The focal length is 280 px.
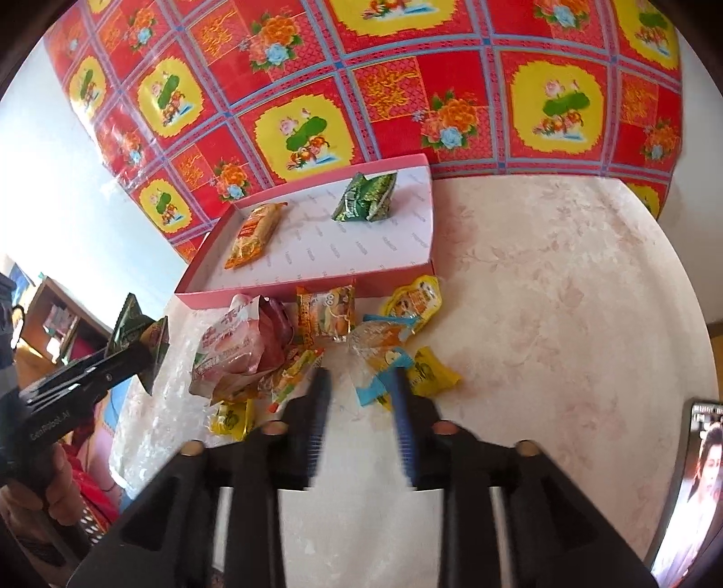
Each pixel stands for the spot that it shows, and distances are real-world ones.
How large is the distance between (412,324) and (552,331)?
0.316ft

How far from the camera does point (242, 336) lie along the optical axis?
6.29 inches

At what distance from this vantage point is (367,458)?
14.6cm

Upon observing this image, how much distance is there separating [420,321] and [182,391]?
23.0cm

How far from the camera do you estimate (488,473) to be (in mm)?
61

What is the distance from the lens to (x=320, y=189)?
1.085 feet

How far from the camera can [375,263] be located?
0.774 feet

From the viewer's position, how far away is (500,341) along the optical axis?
163 mm

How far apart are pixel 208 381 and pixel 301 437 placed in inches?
4.33

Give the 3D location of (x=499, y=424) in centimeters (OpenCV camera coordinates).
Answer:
(7.8, 6.9, 13.4)

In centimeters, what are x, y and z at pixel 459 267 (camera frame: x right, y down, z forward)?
(7.6, -2.8, 20.9)

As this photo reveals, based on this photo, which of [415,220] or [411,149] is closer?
[415,220]

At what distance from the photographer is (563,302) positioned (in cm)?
16.0

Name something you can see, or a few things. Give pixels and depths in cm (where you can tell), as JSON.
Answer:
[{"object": "yellow packet", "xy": [429, 371], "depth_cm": 15.2}, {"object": "lit phone screen", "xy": [696, 475]}]

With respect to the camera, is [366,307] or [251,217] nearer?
[366,307]

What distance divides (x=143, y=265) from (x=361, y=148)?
0.622 metres

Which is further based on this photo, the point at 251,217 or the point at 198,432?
the point at 251,217

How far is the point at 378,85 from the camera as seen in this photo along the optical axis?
217 mm
